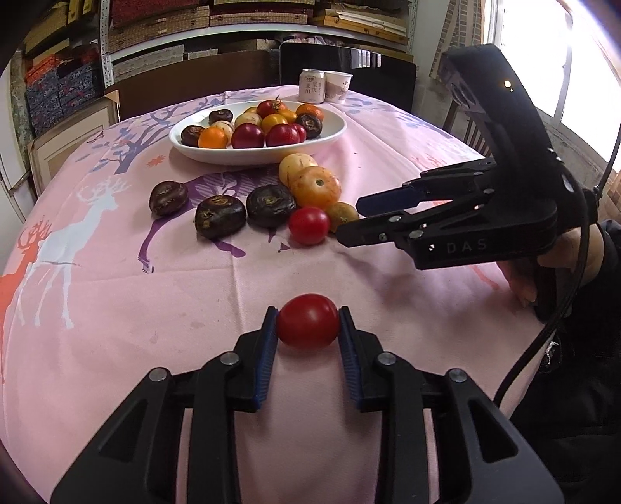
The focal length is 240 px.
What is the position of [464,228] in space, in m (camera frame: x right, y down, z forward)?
(0.072, -0.013, 0.092)

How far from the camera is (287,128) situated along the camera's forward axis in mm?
246

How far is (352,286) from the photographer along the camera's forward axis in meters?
0.160

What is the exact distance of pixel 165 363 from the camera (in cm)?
11.2

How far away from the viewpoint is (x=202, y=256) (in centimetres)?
17.0

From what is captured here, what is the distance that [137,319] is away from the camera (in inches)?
5.02

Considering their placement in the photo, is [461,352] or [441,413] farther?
[461,352]

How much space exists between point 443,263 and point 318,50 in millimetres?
2997

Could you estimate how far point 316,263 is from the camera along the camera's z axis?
17.3cm

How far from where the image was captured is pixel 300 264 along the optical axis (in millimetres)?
171

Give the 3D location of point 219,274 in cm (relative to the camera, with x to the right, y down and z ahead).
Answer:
(-6.2, 1.3, 16.1)

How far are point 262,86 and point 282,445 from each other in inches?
55.09

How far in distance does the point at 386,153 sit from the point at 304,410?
33.4 centimetres

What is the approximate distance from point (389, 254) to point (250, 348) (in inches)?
5.18

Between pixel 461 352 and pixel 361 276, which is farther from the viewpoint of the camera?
pixel 361 276

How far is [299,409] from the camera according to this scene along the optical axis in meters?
0.102

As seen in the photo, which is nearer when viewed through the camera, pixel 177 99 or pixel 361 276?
pixel 361 276

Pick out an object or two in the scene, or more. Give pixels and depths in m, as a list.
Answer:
- plate [248, 159]: 0.228 m
- red cherry tomato [307, 324]: 0.107 m
